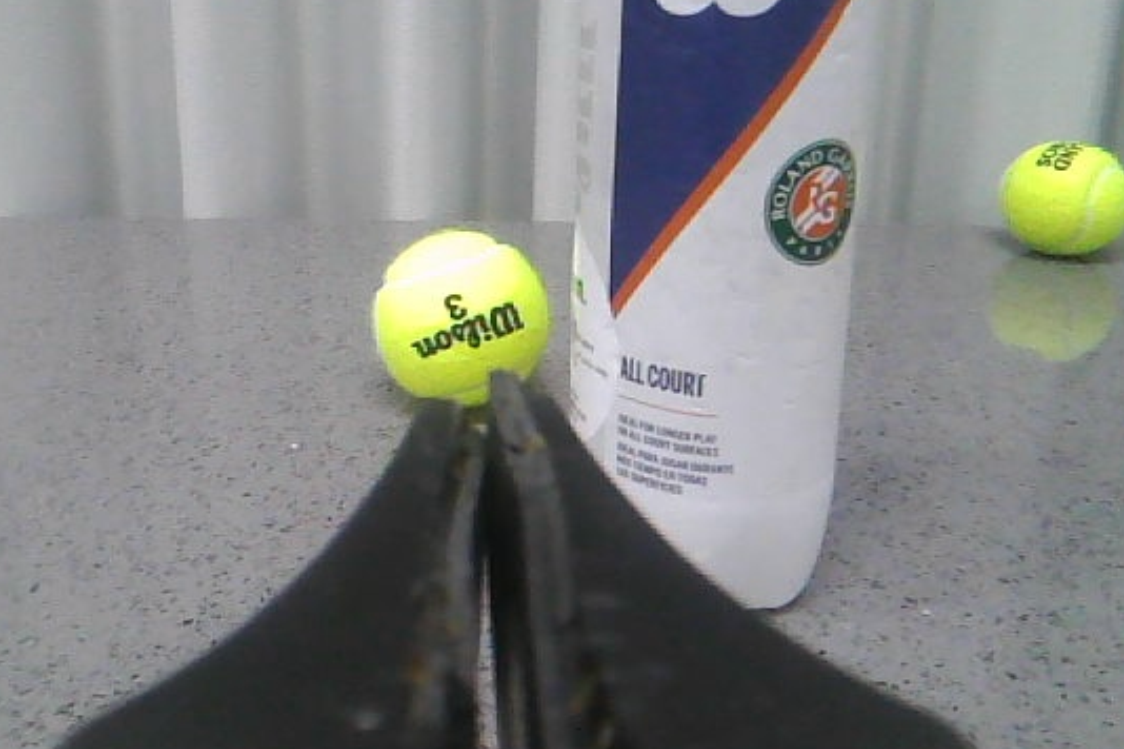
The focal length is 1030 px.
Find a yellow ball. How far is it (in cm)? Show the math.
Pixel: (459, 308)
Edges: (376, 301), (548, 332)
Apparent size = sqrt((548 - 376)^2 + (332 - 301)^2) = 175 px
Actual size: about 6.6 cm
Distance = focal length * actual size / apparent size = 1030 * 6.6 / 175 = 38.8 cm
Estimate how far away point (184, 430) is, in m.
0.385
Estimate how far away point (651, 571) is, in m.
0.079
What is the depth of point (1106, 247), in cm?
62.6
